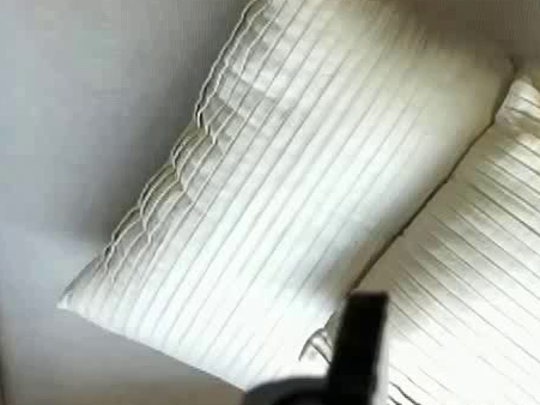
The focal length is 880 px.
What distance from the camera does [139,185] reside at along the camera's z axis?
890 mm

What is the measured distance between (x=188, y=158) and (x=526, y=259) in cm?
29.2

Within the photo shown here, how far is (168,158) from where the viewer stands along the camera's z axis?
2.609 ft

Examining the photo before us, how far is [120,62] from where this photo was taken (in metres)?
0.856

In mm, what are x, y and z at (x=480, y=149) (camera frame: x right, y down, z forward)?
(168, -43, 689)

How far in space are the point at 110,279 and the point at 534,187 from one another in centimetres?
39.2

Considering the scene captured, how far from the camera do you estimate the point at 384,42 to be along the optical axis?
27.15 inches

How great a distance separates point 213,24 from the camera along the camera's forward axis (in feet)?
2.728

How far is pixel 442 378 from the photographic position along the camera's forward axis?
73.3 cm

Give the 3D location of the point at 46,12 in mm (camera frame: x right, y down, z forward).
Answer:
(-195, -169, 856)

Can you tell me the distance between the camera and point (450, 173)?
0.702 metres

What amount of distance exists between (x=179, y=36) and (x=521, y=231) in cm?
36.7

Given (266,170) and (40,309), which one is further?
(40,309)

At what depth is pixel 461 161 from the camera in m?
0.701

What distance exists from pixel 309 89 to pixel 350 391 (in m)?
0.585

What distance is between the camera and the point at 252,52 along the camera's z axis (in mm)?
705

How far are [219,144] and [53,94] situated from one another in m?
0.218

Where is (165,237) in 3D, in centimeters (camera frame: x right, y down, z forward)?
(-8.6, 3.1, 78.8)

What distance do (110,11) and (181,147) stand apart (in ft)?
0.519
